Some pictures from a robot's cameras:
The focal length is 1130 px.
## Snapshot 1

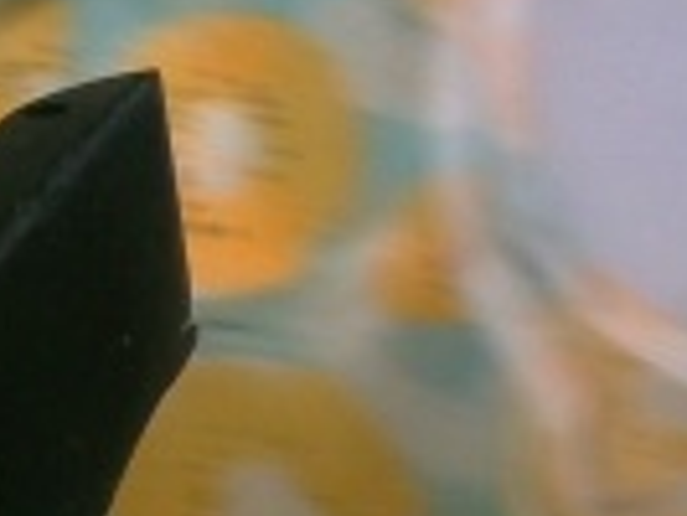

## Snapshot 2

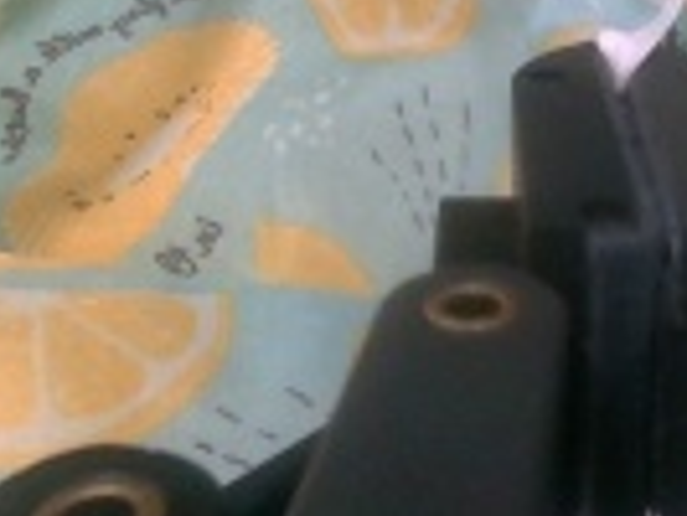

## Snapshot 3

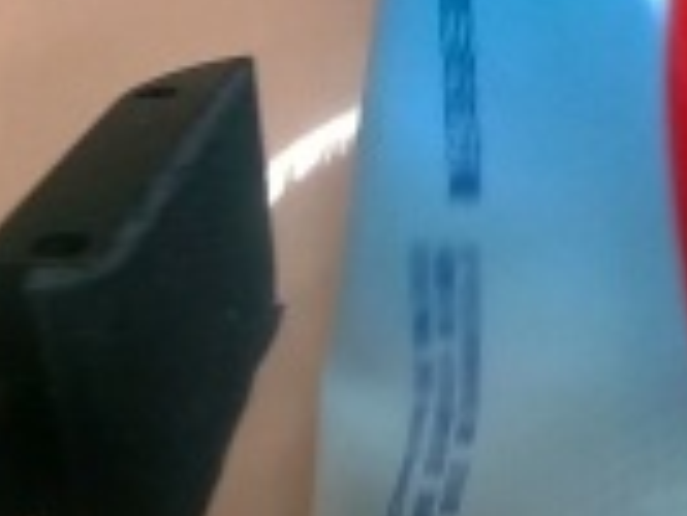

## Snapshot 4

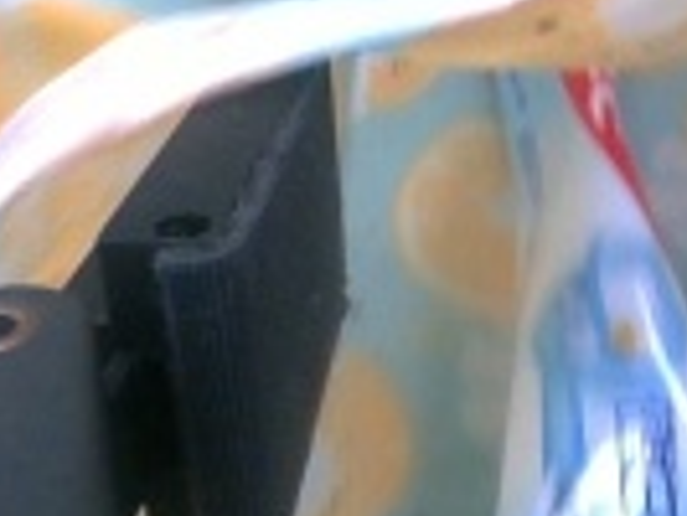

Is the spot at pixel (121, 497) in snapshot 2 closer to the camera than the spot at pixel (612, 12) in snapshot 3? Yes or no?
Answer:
Yes
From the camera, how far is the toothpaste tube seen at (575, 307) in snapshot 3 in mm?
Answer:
~91 mm
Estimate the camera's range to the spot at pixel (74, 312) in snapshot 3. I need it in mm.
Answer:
~81 mm
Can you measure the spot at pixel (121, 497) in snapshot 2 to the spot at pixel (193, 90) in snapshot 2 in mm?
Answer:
~131 mm
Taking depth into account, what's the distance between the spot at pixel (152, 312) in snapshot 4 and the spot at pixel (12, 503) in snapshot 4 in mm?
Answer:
~21 mm
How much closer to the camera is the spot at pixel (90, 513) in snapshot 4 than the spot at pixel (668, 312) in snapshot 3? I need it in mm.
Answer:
21 mm
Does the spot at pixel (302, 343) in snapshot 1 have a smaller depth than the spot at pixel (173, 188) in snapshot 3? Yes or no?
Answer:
No
